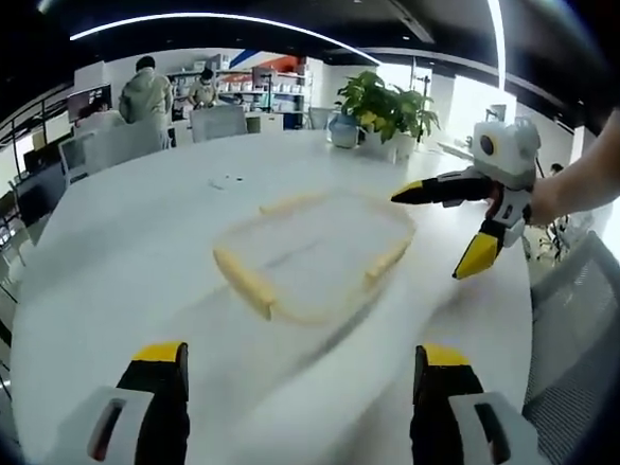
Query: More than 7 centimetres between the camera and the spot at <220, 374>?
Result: yes
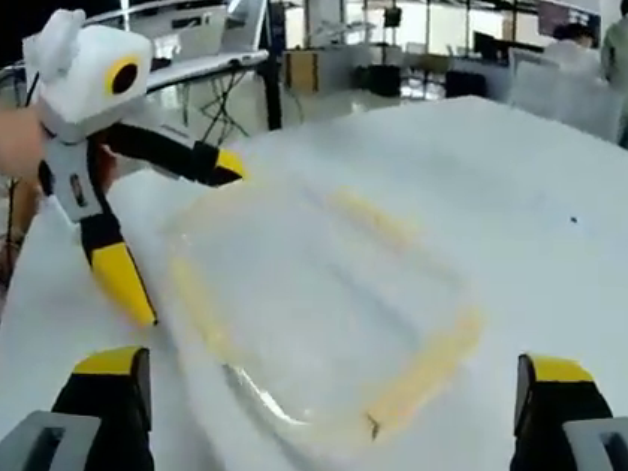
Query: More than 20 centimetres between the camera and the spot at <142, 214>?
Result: yes
